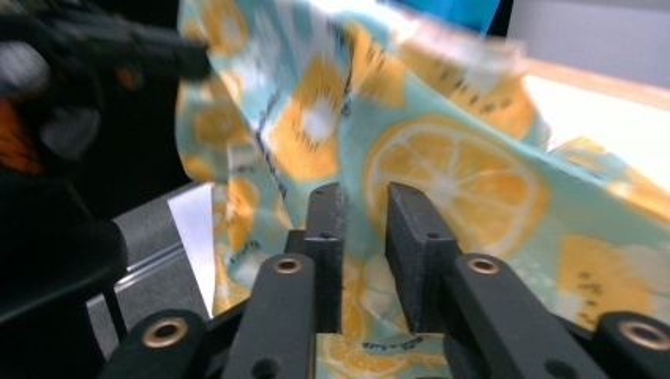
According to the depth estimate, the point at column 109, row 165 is 117 cm from the camera.
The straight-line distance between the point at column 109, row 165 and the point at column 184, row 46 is 118 cm.
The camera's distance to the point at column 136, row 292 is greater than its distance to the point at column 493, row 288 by 108 cm.
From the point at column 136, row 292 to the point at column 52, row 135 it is 109 cm.
